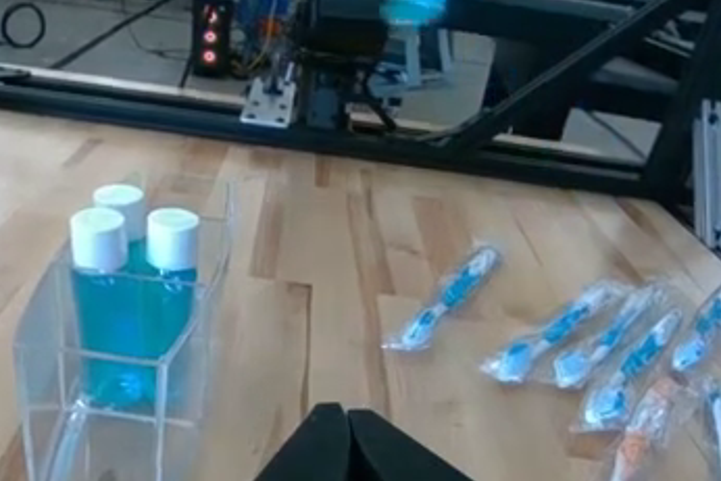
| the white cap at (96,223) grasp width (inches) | 0.8 |
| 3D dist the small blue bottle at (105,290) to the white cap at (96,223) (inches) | 1.1 |
